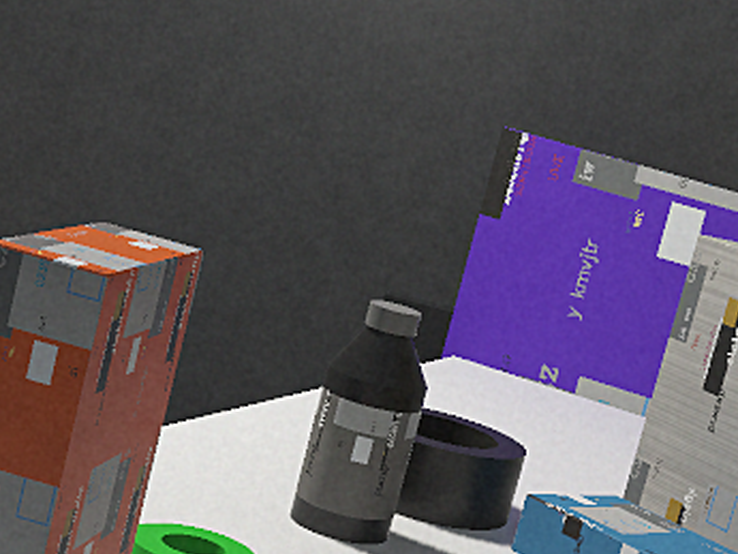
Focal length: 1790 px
**Question:** Tell me how far into the scene the spot at pixel (63, 552) sits, measured from the camera. Measure in cm.
**Answer:** 57

**Question:** What is the distance between the spot at pixel (172, 505) and the spot at pixel (26, 552), measured point to point (cm)?
**Answer:** 47

**Question:** Under 100 centimeters from the camera, the box near (26, 535)? Return a boolean.
**Answer:** True

**Question:** what is distance of the spot at pixel (274, 439) to the camera
Measure in cm.
**Answer:** 123

**Question:** How far is the spot at pixel (358, 416) from where the picture was taken (cm)?
**Answer:** 102

**Question:** What's the camera depth reading for the spot at pixel (172, 505) (cm)?
**Answer:** 101

**Question:** Farther one, the spot at pixel (604, 317) or the spot at pixel (60, 480)?
**Answer:** spot at pixel (604, 317)

**Question:** Work out how far the spot at pixel (26, 552) is from the camera's viewpoint. Measure in cm.
**Answer:** 55

